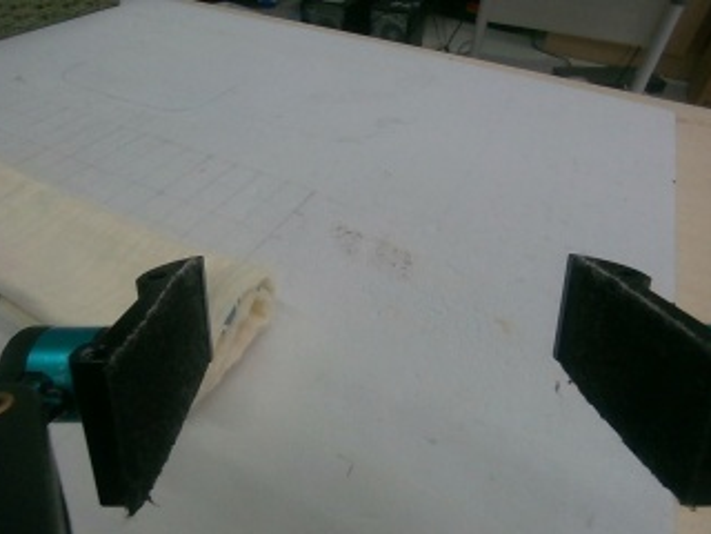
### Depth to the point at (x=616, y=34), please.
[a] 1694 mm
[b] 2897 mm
a

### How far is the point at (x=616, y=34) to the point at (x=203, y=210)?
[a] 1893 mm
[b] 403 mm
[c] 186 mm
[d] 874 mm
a

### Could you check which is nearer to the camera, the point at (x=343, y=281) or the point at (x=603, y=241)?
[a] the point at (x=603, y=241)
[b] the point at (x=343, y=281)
b

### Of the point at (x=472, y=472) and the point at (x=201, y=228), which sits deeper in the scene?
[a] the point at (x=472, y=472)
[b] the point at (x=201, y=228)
b

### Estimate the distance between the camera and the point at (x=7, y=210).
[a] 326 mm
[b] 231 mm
b

